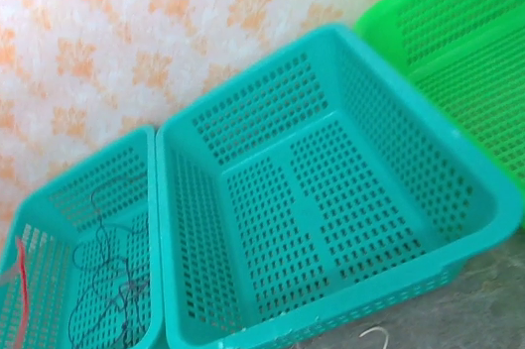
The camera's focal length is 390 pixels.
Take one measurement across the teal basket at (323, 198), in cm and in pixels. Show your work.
Actual size ≈ 26.1 cm
Edge pixels: (163, 279), (445, 120)
Apparent size = √((445 - 163)² + (279 - 120)²) = 324 px
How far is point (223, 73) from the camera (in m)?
0.518
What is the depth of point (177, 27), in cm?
47.0
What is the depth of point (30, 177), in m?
0.607
